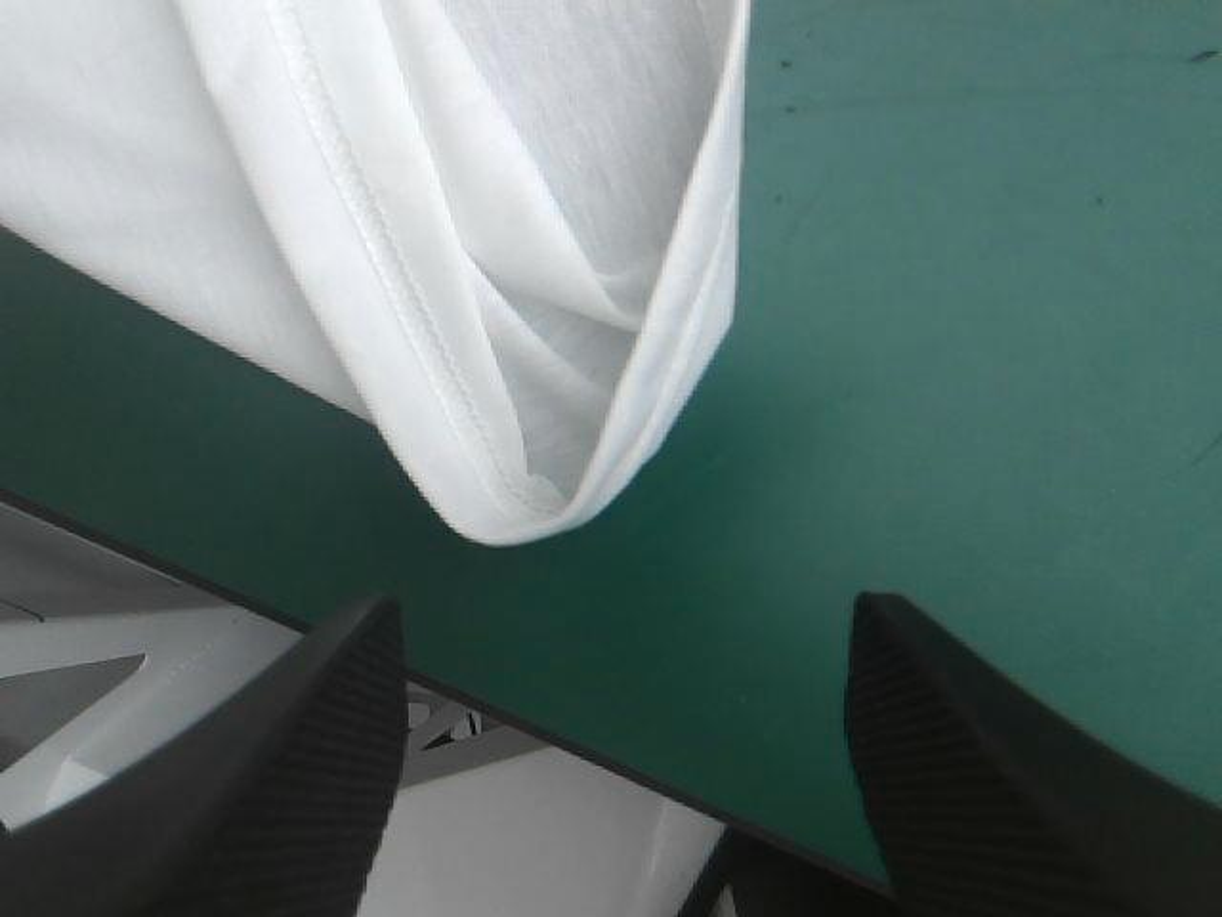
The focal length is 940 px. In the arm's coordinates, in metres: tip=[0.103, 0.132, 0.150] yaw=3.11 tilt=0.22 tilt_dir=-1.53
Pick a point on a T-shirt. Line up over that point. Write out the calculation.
T-shirt: at (556, 365)
Going straight down, the gripper lands at: (621, 514)
Gap right in the image ≈ -0.013 m
Gap up in the image ≈ 0.033 m
Image right, in the arm's axes = (cos(yaw), sin(yaw)) = (cos(3.11), sin(3.11)) = (-1.000, 0.032)
Image up, in the arm's axes = (-sin(yaw), cos(yaw)) = (-0.032, -1.000)
Move = gap right × image right + gap up × image up = -0.013 × (-1.000, 0.032) + 0.033 × (-0.032, -1.000) = (0.012, -0.033) m
New position = tip + move = (0.103, 0.132) + (0.012, -0.033) = (0.115, 0.099) m
Length of the move = √(0.012² + (-0.033)²) = 0.035 m
Lined up to begin with (within 0.02 m)? 0.035 ≥ 0.02, so no
